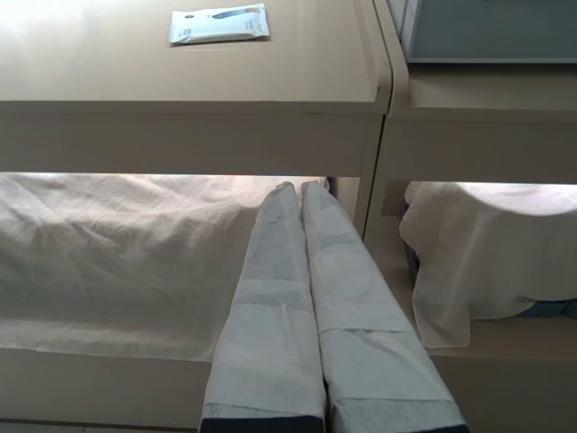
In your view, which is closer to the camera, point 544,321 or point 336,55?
point 336,55

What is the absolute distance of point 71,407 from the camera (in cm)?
103.9

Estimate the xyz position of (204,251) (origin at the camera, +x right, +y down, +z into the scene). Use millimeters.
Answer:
(-140, 57, 803)

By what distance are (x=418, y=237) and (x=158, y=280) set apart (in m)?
0.46

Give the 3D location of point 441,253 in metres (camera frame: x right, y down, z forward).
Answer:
(0.260, 0.064, 0.859)

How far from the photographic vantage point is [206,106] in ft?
1.64

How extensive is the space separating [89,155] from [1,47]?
19.3cm

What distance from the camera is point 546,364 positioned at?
0.85 metres

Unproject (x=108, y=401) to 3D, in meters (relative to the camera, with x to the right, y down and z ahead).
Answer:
(-0.381, 0.390, 1.003)

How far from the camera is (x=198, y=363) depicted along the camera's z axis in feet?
2.83

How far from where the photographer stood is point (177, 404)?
100.2 cm

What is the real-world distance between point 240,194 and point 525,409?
2.286 ft

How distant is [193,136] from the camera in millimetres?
524

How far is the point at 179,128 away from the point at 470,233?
0.50 meters

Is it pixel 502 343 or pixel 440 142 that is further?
pixel 502 343

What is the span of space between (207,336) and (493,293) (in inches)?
19.27

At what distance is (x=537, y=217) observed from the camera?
2.487 ft

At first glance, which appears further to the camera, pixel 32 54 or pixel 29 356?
pixel 29 356

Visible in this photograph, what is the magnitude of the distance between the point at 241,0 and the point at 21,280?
0.61 metres

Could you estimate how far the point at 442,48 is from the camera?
1.703 ft

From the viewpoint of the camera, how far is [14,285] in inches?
33.52
